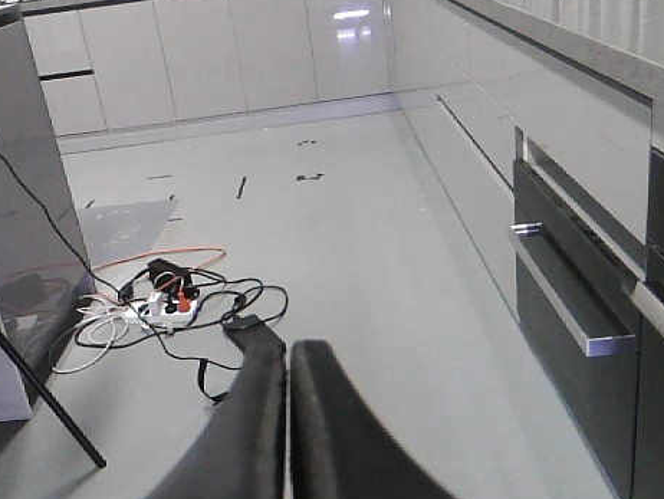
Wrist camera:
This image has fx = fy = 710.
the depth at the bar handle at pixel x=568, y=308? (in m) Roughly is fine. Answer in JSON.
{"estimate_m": 1.2}
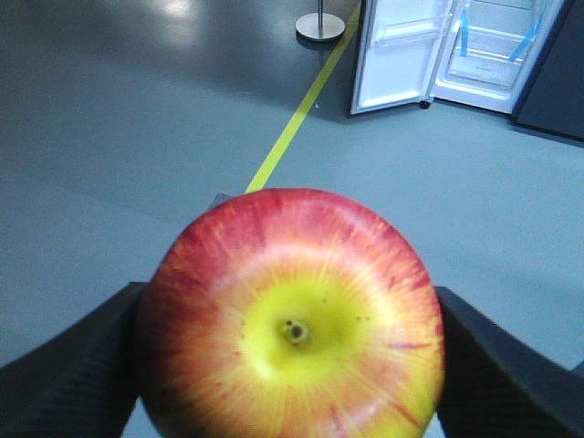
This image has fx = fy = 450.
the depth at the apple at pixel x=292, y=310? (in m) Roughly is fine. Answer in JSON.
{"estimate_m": 0.1}
